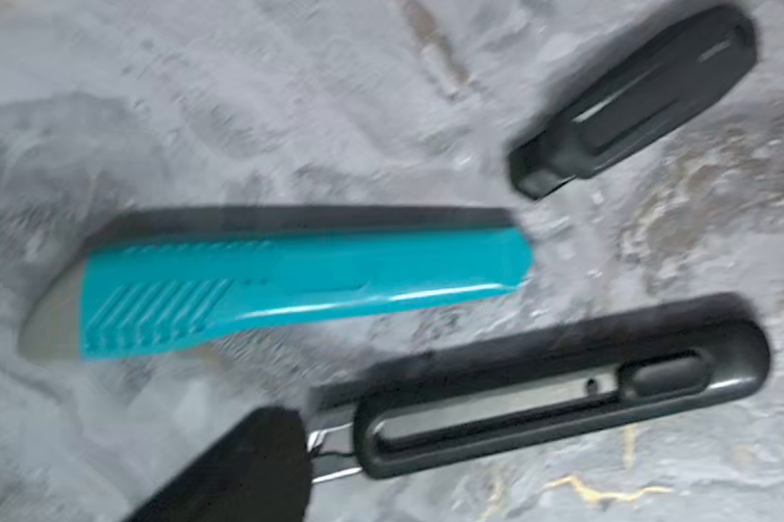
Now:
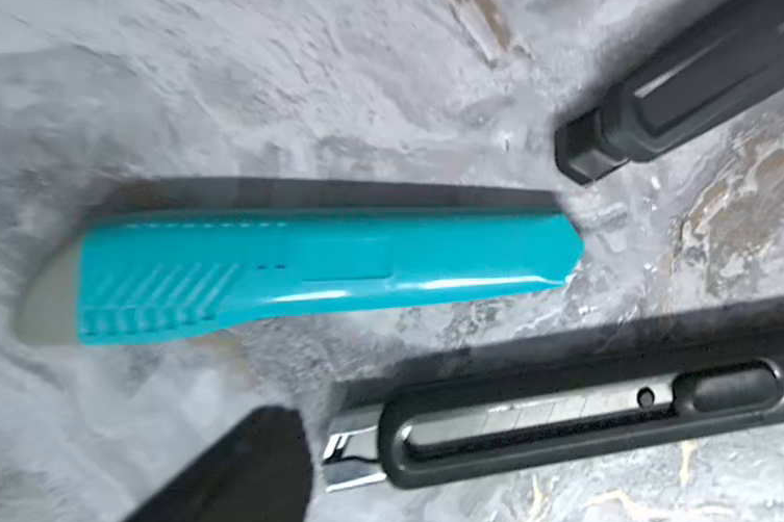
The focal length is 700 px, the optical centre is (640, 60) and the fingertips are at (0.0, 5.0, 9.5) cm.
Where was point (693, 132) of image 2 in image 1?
[628, 151]
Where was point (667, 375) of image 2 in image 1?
[610, 366]
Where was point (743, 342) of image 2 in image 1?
[677, 335]
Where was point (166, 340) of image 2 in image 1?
[159, 353]
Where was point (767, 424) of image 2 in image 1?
[700, 408]
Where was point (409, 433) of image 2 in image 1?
[381, 428]
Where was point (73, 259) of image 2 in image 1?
[75, 282]
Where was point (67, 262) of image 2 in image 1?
[69, 286]
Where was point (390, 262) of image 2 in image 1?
[363, 275]
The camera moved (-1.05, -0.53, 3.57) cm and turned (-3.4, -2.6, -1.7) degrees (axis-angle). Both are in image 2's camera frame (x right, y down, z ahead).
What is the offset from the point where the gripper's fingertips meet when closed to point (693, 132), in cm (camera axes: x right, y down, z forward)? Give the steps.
Same point in image 1: (628, 151)
Lens distortion: small
Corrected for the turn = (628, 151) rotated by (3.4, 2.6, 1.7) degrees = (658, 109)
Shift in x = 658 - 693 = -35 px
Pixels from centre = 658 - 640 = 18 px
Depth = (focal length · move right - pixels from centre · move ahead) / shift = (700 · (-1.05) - 18 · 3.57) / (-35) = (-735 - 64.26) / (-35) = -799.26 / (-35) = 22.8 cm
Right of the camera = (x - centre x) · depth / focal length = (693 - 640) · 22.8 / 700 = 1.7 cm
Down from the camera = (y - centre y) · depth / focal length = (132 - 60) · 22.8 / 700 = 2.3 cm
From the fingertips = (right, down, depth) - fingertips = (1.7, 2.3, 22.8) - (0.0, 5.0, 9.5) = (1.7, -2.7, 13.3) cm
Between the fingers? no
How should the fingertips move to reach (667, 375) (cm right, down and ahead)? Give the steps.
Same point in image 1: (610, 366)
Lens distortion: small
Corrected for the turn = (610, 366) rotated by (3.4, 2.6, 1.7) degrees = (634, 317)
Shift in y = 317 - 375 = -58 px
Pixels from centre = 317 - 60 = 257 px
Depth = (focal length · move down - pixels from centre · move ahead) / shift = (700 · (-0.53) - 257 · 3.57) / (-58) = (-371 - 917.49) / (-58) = -1288.49 / (-58) = 22.2 cm
Right of the camera ≈ 0.9 cm
Down from the camera ≈ 9.4 cm
From the fingertips = (right, down, depth) - fingertips = (0.9, 9.4, 22.2) - (0.0, 5.0, 9.5) = (0.9, 4.4, 12.7) cm
Between the fingers? no
